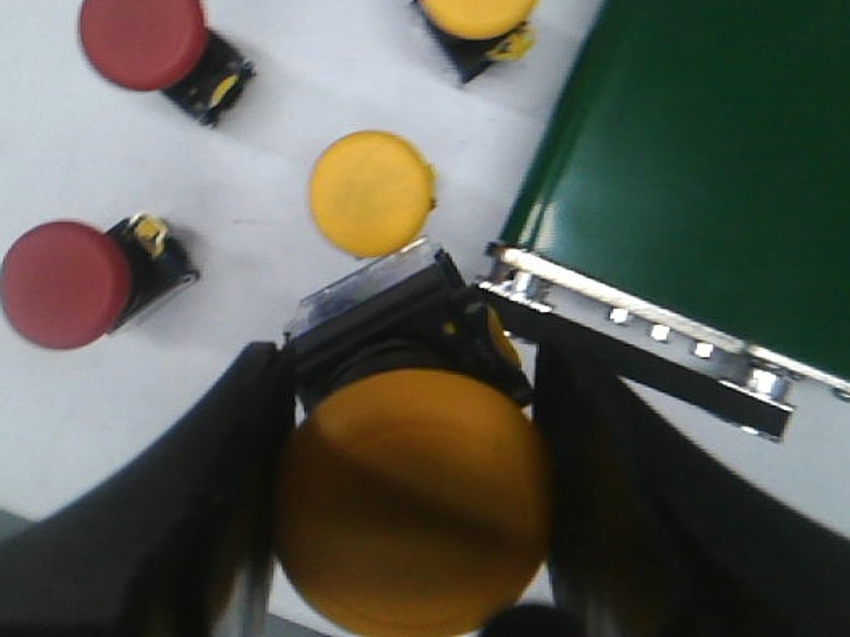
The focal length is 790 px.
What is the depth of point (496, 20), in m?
0.239
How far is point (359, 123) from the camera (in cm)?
31.3
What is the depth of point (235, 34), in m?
0.314
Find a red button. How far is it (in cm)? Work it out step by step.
Location: (65, 275)
Endpoints: (5, 256), (119, 313)
Apparent size = √((119 − 5)² + (313 − 256)²) = 127 px
Actual size ≈ 3.8 cm
Distance = focal length × actual size ÷ apparent size = 790 × 3.8 ÷ 127 = 23.6 cm
